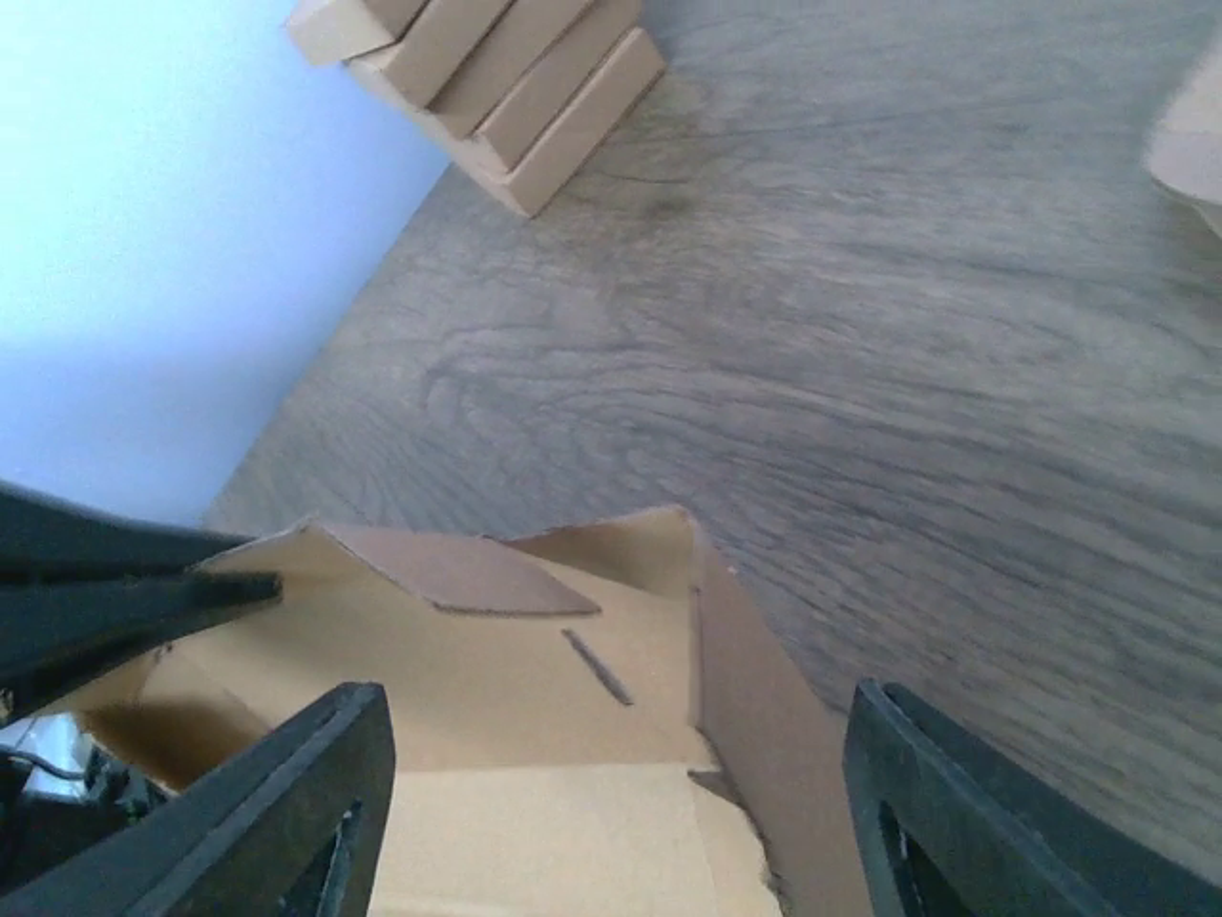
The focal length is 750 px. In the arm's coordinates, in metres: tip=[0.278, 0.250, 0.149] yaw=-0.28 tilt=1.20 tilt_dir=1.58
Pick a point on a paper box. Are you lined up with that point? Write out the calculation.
Paper box: at (409, 71)
Where the gripper would land, going straight down: (953, 879)
Offset right in the picture ≈ -0.153 m
Offset up in the picture ≈ 0.399 m
Picture right, in the arm's axes = (cos(yaw), sin(yaw)) = (cos(-0.28), sin(-0.28)) = (0.961, -0.276)
Picture up, in the arm's axes = (-sin(yaw), cos(yaw)) = (0.276, 0.961)
Move = offset right * picture right + offset up * picture up = -0.153 * (0.961, -0.276) + 0.399 * (0.276, 0.961) = (-0.037, 0.426) m
Goal = tip + move = (0.278, 0.250) + (-0.037, 0.426) = (0.241, 0.676) m
Length of the move = sqrt((-0.037)^2 + 0.426^2) = 0.428 m
Lined up (within 0.02 m)? 0.428 >= 0.02, so no
